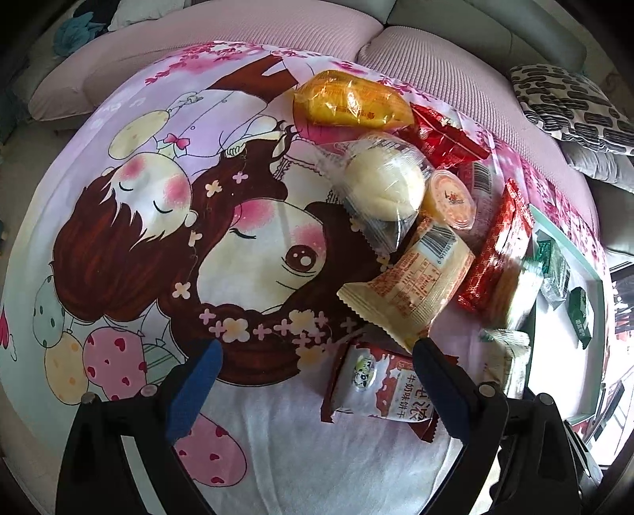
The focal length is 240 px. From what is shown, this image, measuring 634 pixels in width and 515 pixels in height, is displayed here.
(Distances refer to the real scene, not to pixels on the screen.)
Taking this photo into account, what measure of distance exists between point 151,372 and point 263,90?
0.840 ft

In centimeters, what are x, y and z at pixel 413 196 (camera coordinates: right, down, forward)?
(6.3, -4.9, 14.3)

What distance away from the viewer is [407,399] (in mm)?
120

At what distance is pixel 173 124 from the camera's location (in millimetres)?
159

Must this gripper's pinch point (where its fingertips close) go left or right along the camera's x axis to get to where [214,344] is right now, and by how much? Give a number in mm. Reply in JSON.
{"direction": "left", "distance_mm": 46}

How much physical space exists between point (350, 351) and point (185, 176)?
0.551ft

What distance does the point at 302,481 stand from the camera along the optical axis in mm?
115

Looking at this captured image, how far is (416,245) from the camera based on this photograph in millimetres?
132

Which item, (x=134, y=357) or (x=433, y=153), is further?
(x=433, y=153)

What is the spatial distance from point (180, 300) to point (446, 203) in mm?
189

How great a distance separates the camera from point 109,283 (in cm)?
12.7

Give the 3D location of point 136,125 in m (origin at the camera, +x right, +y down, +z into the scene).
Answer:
(-0.175, -0.143, 0.155)

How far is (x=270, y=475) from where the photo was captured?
4.47 inches

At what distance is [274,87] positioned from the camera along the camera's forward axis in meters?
0.189

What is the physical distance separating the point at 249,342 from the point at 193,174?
13.0cm

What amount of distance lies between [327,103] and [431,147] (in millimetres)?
87

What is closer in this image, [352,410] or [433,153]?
[352,410]

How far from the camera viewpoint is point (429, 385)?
0.088 m

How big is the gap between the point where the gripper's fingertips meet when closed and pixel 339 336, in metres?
0.023

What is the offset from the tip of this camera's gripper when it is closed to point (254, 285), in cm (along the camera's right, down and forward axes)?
(-3.8, -2.7, 1.7)

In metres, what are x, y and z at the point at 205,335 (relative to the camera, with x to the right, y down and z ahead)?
(-0.067, 0.038, 0.134)

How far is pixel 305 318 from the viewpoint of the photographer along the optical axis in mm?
147

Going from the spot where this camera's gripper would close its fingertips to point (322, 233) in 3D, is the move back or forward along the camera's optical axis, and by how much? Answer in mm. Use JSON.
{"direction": "forward", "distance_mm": 33}

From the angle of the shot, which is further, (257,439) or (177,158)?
(177,158)

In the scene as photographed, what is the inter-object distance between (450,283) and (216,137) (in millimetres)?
200
